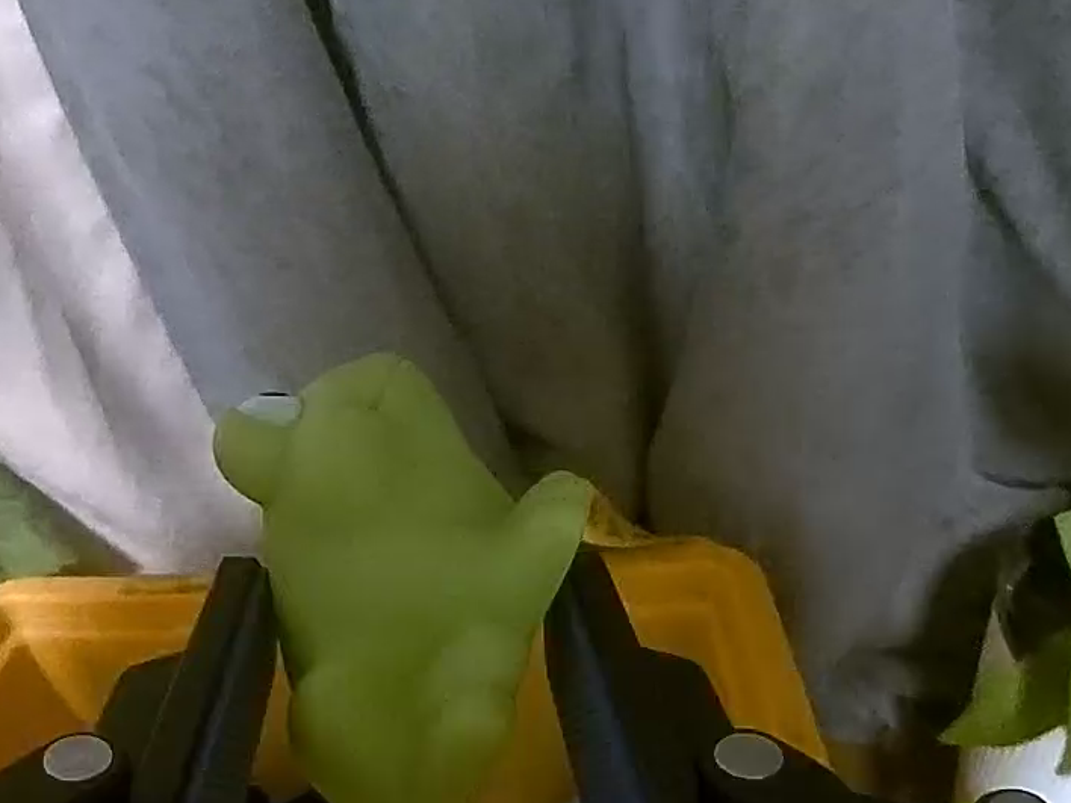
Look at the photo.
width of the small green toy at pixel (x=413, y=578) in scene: 3.6 cm
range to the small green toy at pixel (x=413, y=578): 10.4 cm
